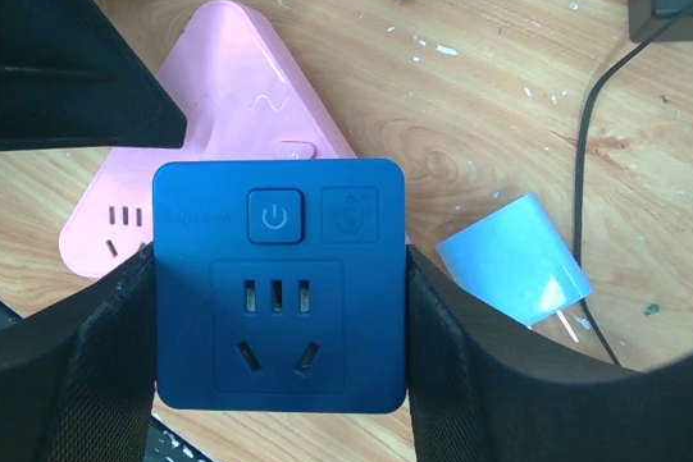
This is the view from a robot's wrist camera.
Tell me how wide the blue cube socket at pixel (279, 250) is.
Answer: 6 cm
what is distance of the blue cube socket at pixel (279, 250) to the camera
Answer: About 12 cm from the camera.
